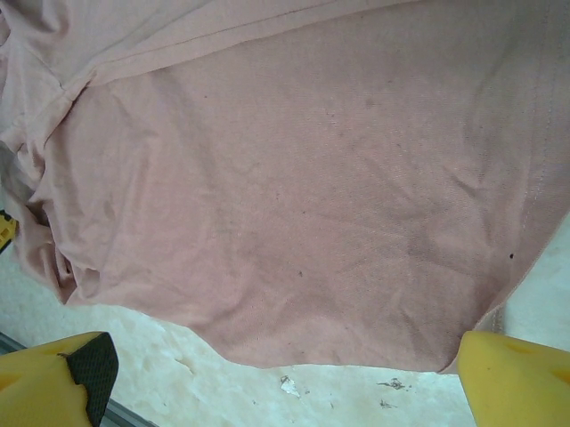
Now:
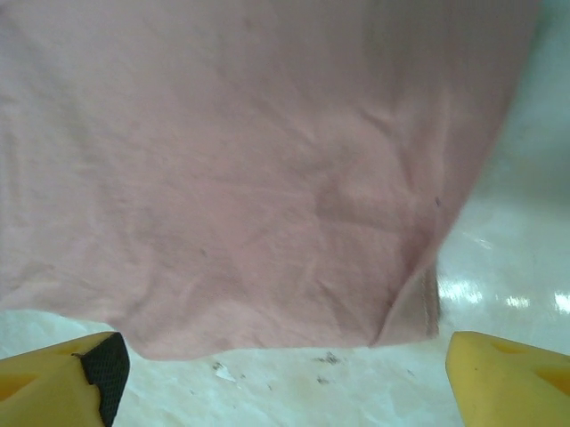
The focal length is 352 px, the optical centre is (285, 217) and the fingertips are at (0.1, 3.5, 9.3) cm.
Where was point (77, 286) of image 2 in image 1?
[169, 290]
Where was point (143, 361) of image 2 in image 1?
[215, 366]
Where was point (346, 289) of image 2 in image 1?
[423, 319]
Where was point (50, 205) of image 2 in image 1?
[164, 220]
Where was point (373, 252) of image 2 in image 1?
[451, 291]
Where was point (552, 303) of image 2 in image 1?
out of view
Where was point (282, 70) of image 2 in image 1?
[392, 140]
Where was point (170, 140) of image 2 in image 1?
[286, 180]
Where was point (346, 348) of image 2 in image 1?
[416, 372]
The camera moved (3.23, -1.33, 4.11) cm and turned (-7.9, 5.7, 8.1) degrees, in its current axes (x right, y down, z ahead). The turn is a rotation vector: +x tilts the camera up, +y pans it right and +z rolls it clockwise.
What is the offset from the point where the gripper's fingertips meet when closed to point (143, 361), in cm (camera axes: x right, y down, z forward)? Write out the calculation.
Match in image 1: (215, 366)
Lens distortion: small
Without the rotation = (215, 366) rotated by (7.9, -5.7, -8.1) degrees = (200, 325)
Shift in x = 200 - 143 = 57 px
Pixels from centre = 200 - 285 = -85 px
Depth = (focal length * move right - pixels from centre * move ahead) / shift = (352 * 3.23 - (-85) * 4.11) / 57 = (1136.96 - (-349.35)) / 57 = 1486.31 / 57 = 26.1 cm
Right of the camera = (x - centre x) * depth / focal length = (143 - 285) * 26.1 / 352 = -10.5 cm
Down from the camera = (y - centre y) * depth / focal length = (361 - 217) * 26.1 / 352 = 10.7 cm
Offset = (right, down, depth) - fingertips = (-10.5, 10.7, 26.1) - (0.1, 3.5, 9.3) = (-10.6, 7.2, 16.8) cm
Between the fingers? no
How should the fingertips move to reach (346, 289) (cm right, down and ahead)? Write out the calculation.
Match in image 1: (423, 319)
Lens distortion: small
Without the rotation = (423, 319) rotated by (7.9, -5.7, -8.1) degrees = (390, 249)
Shift in x = 390 - 346 = 44 px
Pixels from centre = 390 - 285 = 105 px
Depth = (focal length * move right - pixels from centre * move ahead) / shift = (352 * 3.23 - 105 * 4.11) / 44 = (1136.96 - 431.55) / 44 = 705.41 / 44 = 16.0 cm
Right of the camera = (x - centre x) * depth / focal length = (346 - 285) * 16.0 / 352 = 2.8 cm
Down from the camera = (y - centre y) * depth / focal length = (289 - 217) * 16.0 / 352 = 3.3 cm
Offset = (right, down, depth) - fingertips = (2.8, 3.3, 16.0) - (0.1, 3.5, 9.3) = (2.7, -0.2, 6.7) cm
Between the fingers? no
